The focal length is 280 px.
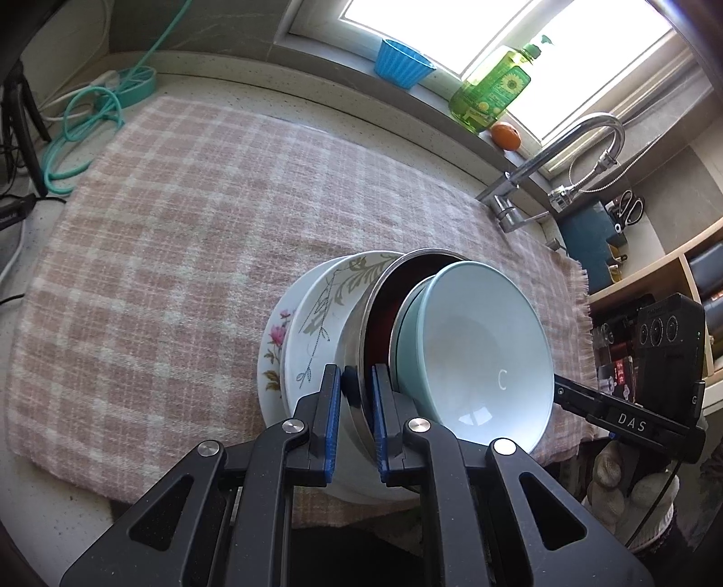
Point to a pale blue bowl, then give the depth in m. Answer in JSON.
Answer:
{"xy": [479, 352], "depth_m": 0.150}

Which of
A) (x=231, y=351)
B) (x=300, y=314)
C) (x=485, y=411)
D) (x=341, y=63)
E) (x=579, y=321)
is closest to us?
(x=485, y=411)

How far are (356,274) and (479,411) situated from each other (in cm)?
12.3

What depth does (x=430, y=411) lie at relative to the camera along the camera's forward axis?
3.83 inches

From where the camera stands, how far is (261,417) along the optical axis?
177 mm

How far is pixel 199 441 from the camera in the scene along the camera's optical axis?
15.1 centimetres

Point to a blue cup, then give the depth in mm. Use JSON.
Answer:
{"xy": [402, 63], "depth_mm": 337}

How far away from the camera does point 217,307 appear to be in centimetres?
18.9

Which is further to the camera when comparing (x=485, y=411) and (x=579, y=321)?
(x=579, y=321)

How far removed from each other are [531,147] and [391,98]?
483 mm

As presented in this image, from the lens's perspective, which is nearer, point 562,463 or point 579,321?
point 562,463

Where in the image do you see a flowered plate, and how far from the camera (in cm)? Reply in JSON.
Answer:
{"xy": [273, 343], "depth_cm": 17.5}

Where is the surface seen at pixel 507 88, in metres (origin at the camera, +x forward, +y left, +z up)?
(0.346, -0.282, 0.395)

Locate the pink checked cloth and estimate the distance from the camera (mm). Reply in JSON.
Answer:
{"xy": [180, 226], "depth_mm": 195}

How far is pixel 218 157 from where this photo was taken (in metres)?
0.23

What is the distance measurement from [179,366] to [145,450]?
0.232 feet

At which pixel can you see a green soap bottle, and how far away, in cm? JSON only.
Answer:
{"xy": [492, 90], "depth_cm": 36.1}

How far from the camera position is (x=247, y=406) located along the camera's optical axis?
6.91 inches

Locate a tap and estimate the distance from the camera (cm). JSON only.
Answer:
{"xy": [550, 152], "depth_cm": 30.9}

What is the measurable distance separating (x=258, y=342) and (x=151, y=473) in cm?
13.4

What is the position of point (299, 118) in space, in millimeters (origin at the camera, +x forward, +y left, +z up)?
(362, 90, 286)

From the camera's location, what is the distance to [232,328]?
189 mm

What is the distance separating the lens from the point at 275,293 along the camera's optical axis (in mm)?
216
